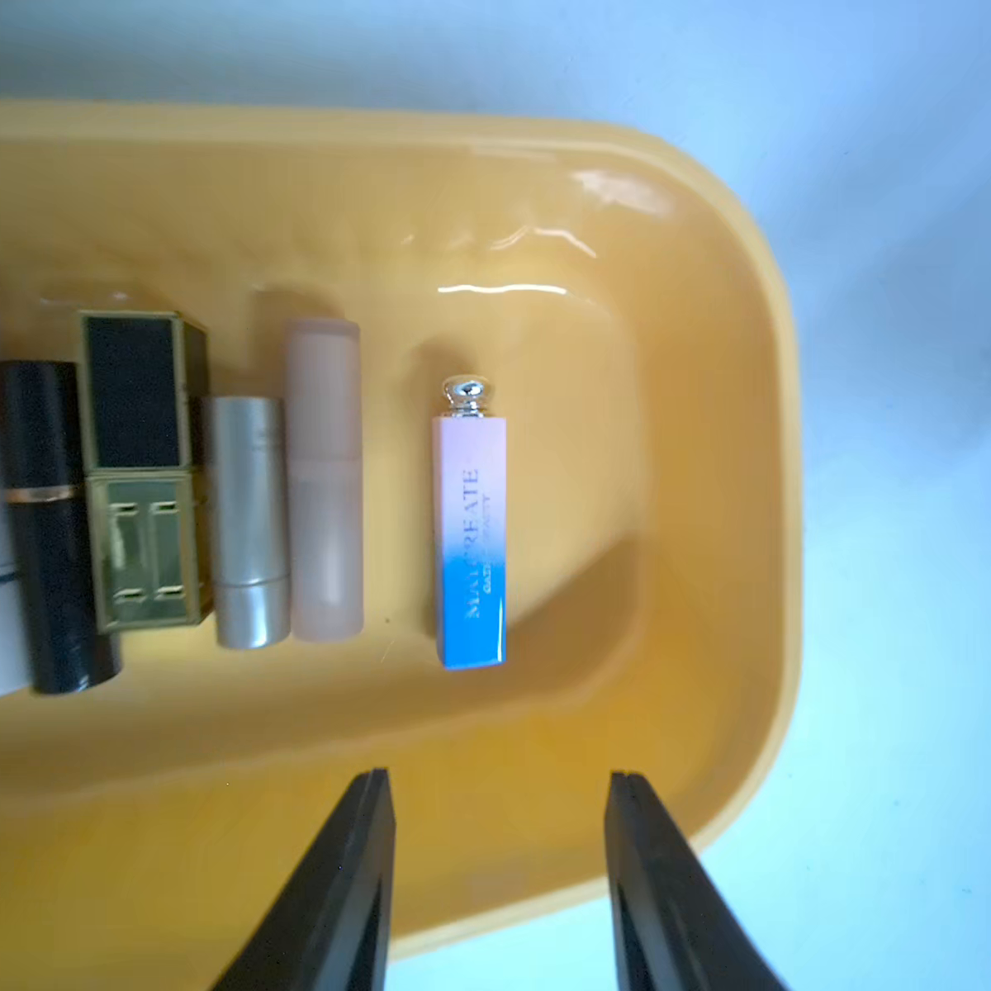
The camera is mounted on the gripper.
For a student exercise: find the displacement, in the gripper frame, from the fingertips to the orange storage box located at (26, 841).

13.7 cm to the left / 6.4 cm down / 3.4 cm forward

